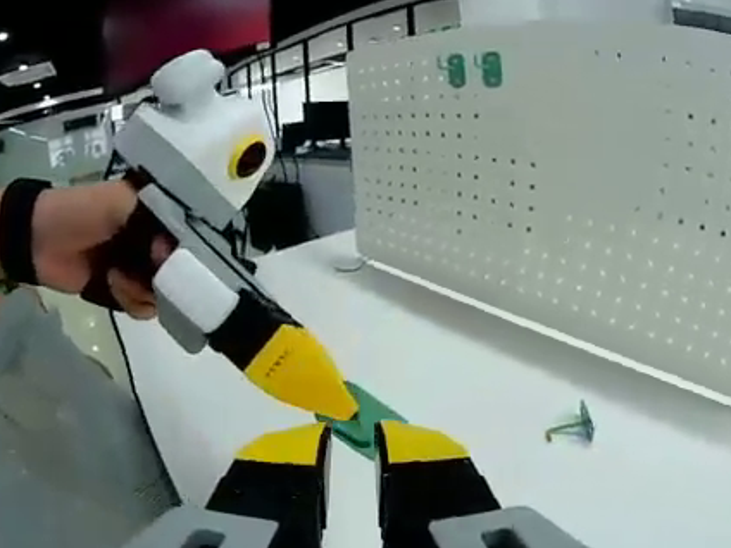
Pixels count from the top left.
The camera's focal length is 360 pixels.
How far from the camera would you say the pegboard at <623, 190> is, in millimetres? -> Approximately 296 millimetres.
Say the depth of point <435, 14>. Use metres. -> Point <435, 14> sits about 3.111 metres away.
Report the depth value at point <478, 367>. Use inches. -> 14.7 inches.
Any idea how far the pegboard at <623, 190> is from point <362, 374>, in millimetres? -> 336 millimetres
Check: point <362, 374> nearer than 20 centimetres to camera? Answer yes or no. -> no
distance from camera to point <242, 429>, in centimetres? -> Depth: 30.1 centimetres.
